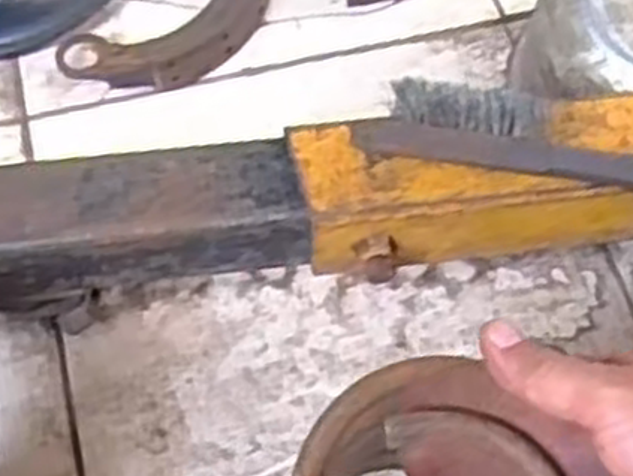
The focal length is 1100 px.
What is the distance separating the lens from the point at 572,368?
0.41 metres

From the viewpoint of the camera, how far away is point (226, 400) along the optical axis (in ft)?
2.50

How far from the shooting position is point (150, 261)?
0.67 meters

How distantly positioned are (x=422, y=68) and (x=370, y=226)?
281mm

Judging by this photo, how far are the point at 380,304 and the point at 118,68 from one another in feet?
0.93

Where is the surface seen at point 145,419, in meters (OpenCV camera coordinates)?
(-0.115, 0.122, 0.755)

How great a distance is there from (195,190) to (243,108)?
0.25m

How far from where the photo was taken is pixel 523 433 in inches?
17.30

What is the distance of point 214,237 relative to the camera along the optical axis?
2.123 ft

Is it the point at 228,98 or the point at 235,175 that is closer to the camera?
the point at 235,175

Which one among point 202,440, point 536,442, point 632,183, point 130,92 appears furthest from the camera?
point 130,92

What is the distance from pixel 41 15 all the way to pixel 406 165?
38.8cm

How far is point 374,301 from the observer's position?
2.602ft

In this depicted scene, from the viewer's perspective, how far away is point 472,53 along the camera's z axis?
2.927 ft

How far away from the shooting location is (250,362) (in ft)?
2.54

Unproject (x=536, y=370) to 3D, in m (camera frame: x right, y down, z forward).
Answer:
(0.082, 0.050, 0.409)

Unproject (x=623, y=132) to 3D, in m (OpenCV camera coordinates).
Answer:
(0.190, -0.065, 0.666)

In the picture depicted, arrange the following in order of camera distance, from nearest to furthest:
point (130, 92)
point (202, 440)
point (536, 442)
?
point (536, 442) → point (202, 440) → point (130, 92)

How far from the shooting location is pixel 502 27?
2.972 ft

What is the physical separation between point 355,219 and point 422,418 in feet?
0.73

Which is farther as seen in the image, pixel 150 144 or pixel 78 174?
pixel 150 144

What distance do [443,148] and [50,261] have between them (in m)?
0.24

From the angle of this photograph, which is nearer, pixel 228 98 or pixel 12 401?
pixel 12 401
